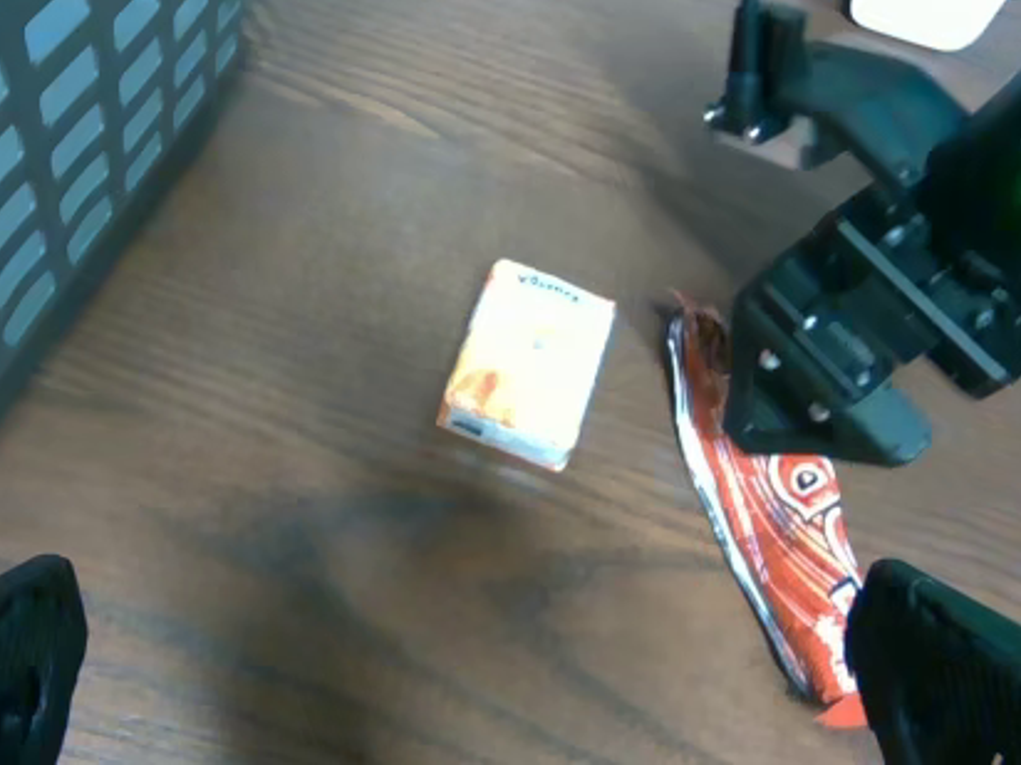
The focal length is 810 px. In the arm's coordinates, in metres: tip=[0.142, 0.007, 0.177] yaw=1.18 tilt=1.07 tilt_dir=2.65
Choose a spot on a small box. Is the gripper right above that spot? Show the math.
Small box: pixel (519, 389)
Spot straight below the gripper: below the picture
Offset right in the picture ~ 0.053 m
Offset up in the picture ~ 0.124 m
Picture right, in the arm's axes = (cos(yaw), sin(yaw)) = (cos(1.18), sin(1.18)) = (0.381, 0.925)
Picture up, in the arm's axes = (-sin(yaw), cos(yaw)) = (-0.925, 0.381)
Move = offset right * picture right + offset up * picture up = 0.053 * (0.381, 0.925) + 0.124 * (-0.925, 0.381) = (-0.095, 0.096) m
Target = tip + move = (0.142, 0.007) + (-0.095, 0.096) = (0.047, 0.103) m
Distance to move = sqrt((-0.095)**2 + 0.096**2) = 0.135 m
Lined up (within 0.02 m)? 0.135 >= 0.02, so no
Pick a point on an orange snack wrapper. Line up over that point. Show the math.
Orange snack wrapper: pixel (771, 493)
Spot straight below the gripper: below the picture
Offset right in the picture ~ 0.154 m
Offset up in the picture ~ 0.095 m
Picture right, in the arm's axes = (cos(yaw), sin(yaw)) = (cos(1.18), sin(1.18)) = (0.381, 0.925)
Picture up, in the arm's axes = (-sin(yaw), cos(yaw)) = (-0.925, 0.381)
Move = offset right * picture right + offset up * picture up = 0.154 * (0.381, 0.925) + 0.095 * (-0.925, 0.381) = (-0.029, 0.179) m
Target = tip + move = (0.142, 0.007) + (-0.029, 0.179) = (0.113, 0.186) m
Distance to move = sqrt((-0.029)**2 + 0.179**2) = 0.181 m
Lined up before the move (within 0.02 m)? 0.181 >= 0.02, so no
